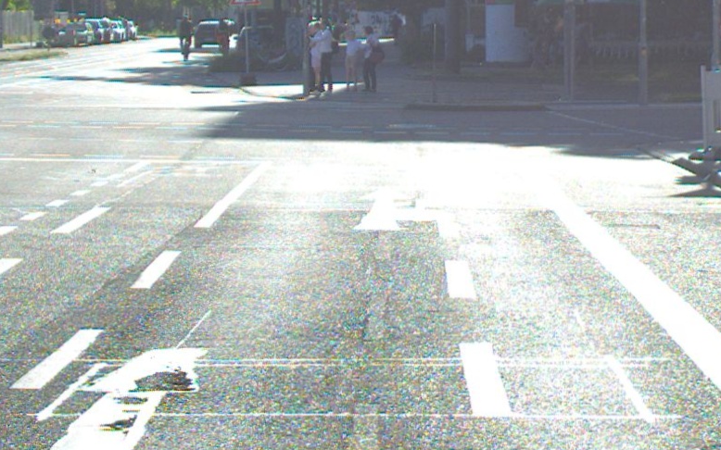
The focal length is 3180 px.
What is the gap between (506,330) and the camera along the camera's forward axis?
1629cm

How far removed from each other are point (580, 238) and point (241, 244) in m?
2.66

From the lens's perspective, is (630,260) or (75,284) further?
(630,260)

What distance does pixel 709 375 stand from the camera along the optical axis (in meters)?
14.1

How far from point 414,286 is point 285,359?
4.26 metres

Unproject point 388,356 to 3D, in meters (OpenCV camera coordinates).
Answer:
(0.14, 0.61, 14.97)

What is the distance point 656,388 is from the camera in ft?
44.4

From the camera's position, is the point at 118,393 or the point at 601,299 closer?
the point at 118,393

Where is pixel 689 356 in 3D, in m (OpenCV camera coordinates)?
(1.55, 0.61, 14.97)

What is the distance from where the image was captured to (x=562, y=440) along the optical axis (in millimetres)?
11924

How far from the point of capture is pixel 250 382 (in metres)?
13.8

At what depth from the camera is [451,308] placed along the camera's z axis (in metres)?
17.5

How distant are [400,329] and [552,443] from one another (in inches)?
180

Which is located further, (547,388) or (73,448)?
(547,388)

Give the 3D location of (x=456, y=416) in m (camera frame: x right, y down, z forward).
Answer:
(0.38, 0.76, 12.68)

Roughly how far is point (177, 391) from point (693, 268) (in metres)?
7.26

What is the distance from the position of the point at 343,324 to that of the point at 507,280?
9.81 feet

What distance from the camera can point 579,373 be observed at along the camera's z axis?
14284mm

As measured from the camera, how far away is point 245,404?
42.6ft

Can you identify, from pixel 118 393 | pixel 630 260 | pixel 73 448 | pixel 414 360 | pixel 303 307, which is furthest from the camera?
pixel 630 260

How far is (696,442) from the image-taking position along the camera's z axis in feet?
39.4

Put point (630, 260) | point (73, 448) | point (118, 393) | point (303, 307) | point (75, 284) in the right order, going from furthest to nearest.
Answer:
point (630, 260)
point (75, 284)
point (303, 307)
point (118, 393)
point (73, 448)

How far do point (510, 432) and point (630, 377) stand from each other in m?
2.09
